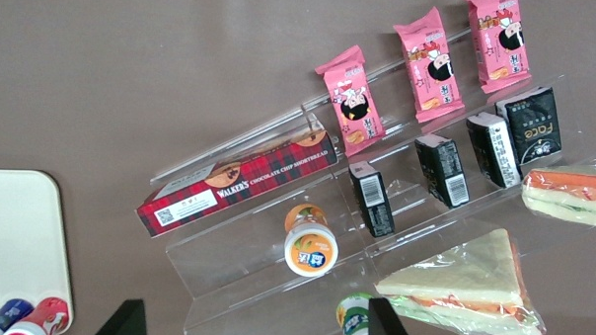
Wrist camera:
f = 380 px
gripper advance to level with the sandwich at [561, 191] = 21.2 centimetres.
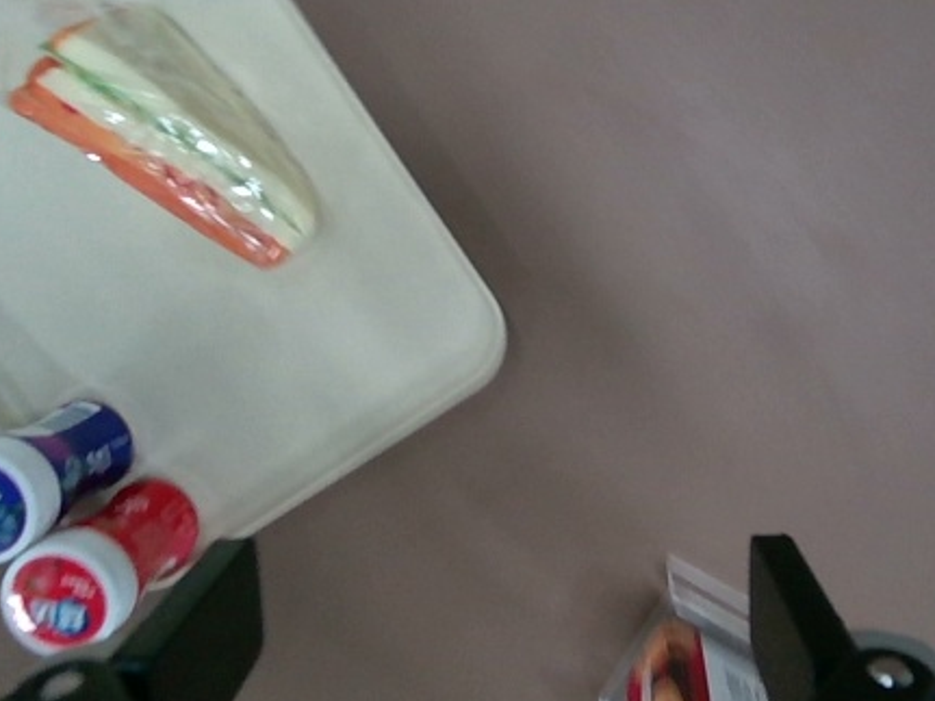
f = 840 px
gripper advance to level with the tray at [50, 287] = 28.8 centimetres.
